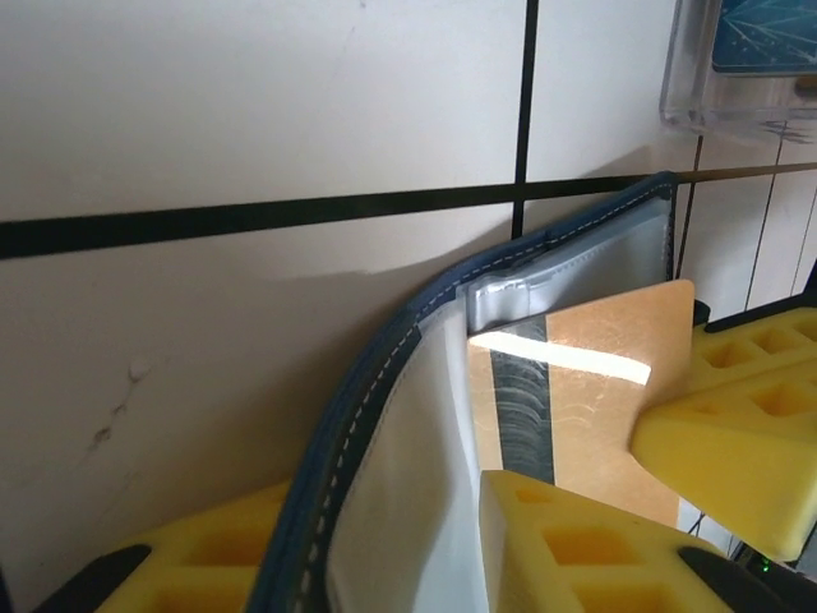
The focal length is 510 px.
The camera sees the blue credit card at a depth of 13 cm.
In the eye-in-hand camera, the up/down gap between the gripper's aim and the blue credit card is 8 cm up.
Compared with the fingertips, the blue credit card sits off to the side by 9 cm right.
